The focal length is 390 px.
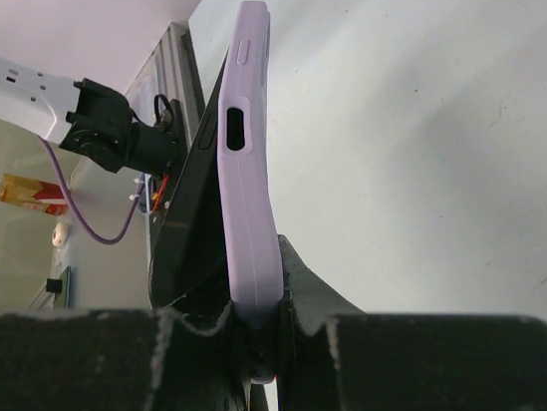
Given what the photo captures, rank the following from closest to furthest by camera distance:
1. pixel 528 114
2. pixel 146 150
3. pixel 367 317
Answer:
pixel 367 317
pixel 528 114
pixel 146 150

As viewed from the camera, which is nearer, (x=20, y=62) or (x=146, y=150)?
(x=146, y=150)

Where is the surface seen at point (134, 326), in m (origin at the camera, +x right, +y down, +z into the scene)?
(-0.012, 0.010, 0.034)

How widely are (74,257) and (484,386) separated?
866 millimetres

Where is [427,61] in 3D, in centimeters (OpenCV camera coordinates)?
(11.2, -10.5, 28.1)

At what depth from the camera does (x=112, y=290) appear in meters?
0.599

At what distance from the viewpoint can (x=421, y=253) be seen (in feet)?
0.821

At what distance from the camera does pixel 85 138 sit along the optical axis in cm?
44.2

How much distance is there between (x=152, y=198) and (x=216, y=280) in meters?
0.478

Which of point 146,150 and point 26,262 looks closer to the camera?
point 146,150

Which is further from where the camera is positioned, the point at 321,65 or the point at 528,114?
the point at 321,65

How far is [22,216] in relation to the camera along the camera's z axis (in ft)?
4.784

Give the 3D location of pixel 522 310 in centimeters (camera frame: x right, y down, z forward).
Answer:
(12.9, 5.4, 20.3)

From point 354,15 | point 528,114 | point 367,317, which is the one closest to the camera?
point 367,317

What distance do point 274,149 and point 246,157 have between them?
28.9 centimetres

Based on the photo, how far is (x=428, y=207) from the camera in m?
0.254

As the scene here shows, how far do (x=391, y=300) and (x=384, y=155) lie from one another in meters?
0.105

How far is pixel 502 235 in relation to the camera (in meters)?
0.218

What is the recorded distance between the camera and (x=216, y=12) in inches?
22.75

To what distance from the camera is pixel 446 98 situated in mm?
263

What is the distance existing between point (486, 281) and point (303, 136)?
20.1 centimetres

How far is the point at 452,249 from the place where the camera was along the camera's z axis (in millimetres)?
236

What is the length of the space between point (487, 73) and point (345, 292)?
0.174m
